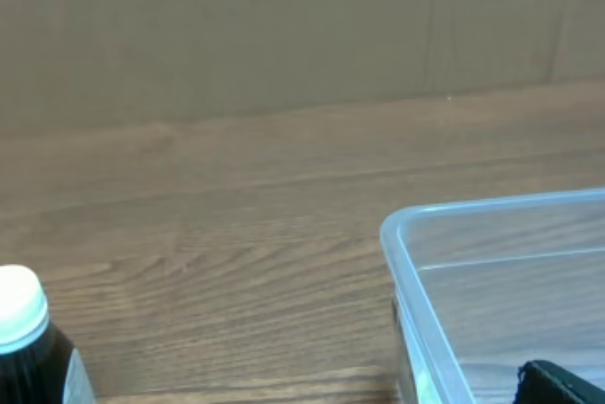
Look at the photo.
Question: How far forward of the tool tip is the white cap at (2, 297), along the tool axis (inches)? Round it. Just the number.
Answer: 4

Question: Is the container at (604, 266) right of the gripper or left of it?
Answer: right

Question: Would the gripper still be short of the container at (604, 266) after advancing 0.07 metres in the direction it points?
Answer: yes

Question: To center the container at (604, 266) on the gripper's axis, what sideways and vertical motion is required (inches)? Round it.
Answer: 7 right, 3 down

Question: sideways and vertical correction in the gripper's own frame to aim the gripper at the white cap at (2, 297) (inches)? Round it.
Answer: 4 left, 2 down

